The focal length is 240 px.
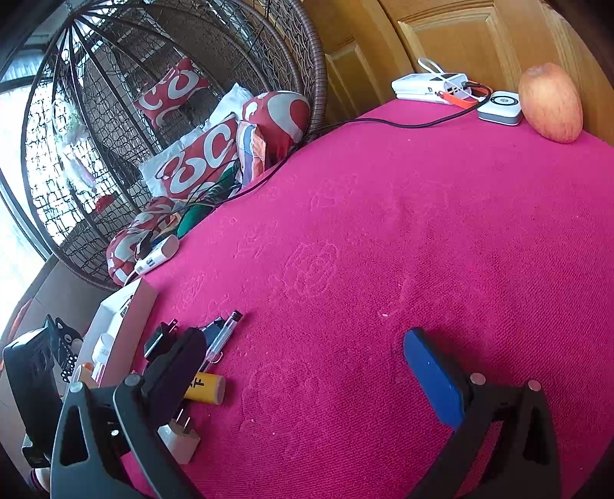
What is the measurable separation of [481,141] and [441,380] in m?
0.241

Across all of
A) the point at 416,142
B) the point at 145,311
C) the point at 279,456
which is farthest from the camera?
the point at 145,311

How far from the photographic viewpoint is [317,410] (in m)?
0.113

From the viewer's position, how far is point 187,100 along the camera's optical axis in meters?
0.743

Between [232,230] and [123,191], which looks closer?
[232,230]

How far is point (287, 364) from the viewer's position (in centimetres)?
14.3

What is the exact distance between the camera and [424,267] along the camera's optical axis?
137 millimetres

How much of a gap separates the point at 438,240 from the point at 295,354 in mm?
124

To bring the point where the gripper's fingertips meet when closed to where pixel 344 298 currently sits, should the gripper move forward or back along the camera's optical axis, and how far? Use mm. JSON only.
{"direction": "forward", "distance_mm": 27}

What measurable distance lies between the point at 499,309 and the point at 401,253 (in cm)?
7.8

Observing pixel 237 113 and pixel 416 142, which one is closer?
pixel 416 142

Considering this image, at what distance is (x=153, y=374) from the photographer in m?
0.071

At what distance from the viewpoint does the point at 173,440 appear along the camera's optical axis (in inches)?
4.37

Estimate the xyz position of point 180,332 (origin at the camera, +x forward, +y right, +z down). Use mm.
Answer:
(232, -139, 82)

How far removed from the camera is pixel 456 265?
12.5cm

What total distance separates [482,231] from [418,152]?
0.135 m

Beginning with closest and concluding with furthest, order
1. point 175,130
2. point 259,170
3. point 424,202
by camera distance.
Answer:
point 424,202, point 259,170, point 175,130

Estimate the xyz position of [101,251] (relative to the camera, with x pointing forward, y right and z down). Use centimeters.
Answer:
(59.2, -69.5, -2.9)

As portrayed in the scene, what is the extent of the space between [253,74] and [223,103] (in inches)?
6.83

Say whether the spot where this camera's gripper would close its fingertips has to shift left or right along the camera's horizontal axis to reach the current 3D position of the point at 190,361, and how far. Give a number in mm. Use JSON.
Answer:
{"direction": "left", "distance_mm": 52}

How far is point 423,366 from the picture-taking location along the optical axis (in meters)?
0.085

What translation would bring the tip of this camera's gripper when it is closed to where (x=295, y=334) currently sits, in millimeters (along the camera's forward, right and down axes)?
(28, -7, 15)

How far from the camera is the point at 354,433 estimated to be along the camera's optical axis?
0.094 meters

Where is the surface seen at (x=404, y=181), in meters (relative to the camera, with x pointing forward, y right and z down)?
(0.201, 0.095, -0.074)

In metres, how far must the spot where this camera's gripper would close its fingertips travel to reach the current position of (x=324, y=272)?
0.061

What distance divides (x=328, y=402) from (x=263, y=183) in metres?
0.356

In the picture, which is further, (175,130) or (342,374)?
(175,130)
